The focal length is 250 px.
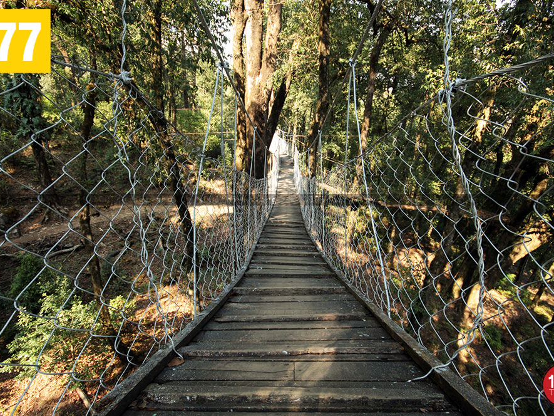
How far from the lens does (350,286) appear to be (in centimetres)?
199

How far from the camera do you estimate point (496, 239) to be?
6.15m

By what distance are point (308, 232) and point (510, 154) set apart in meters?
8.75

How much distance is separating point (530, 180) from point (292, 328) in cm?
748

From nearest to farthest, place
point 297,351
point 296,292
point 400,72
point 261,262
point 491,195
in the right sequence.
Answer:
1. point 297,351
2. point 296,292
3. point 261,262
4. point 491,195
5. point 400,72

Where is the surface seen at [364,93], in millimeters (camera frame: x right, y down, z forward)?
(3594, -4649, 9993)

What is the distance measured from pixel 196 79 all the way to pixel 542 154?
64.6 feet

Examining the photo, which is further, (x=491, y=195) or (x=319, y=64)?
(x=491, y=195)

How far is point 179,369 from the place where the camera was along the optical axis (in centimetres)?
119

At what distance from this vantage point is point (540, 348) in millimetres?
7271

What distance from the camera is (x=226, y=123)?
55.8ft

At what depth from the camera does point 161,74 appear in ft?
13.9

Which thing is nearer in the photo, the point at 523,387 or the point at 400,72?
the point at 523,387

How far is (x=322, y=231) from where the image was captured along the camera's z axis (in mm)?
3494

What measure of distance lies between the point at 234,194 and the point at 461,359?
8.37 meters

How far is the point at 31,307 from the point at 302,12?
336 inches

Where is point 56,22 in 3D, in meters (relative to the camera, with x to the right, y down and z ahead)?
(-2.78, -2.35, 3.23)

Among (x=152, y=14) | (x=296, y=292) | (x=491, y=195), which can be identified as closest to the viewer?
(x=296, y=292)

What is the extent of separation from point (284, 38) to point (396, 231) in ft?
25.1

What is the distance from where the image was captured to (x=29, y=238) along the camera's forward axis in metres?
7.42

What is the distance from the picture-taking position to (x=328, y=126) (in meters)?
11.4

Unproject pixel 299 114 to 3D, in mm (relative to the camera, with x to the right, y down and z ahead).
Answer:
(1510, -6038, 16086)
